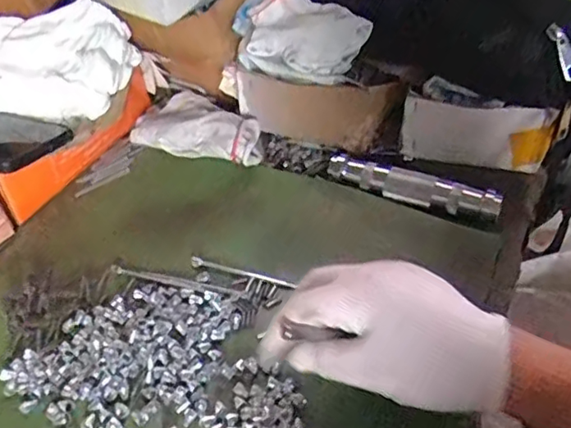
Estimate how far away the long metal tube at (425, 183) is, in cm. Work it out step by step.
Endpoints: (328, 166), (501, 209)
Physical span ≈ 14.5 cm
Apparent span = √((501 - 328)² + (209 - 166)²) = 178 px
Focal length ≈ 580 px
Distance from the camera = focal length · physical span / apparent span = 580 · 14.5 / 178 = 47.2 cm
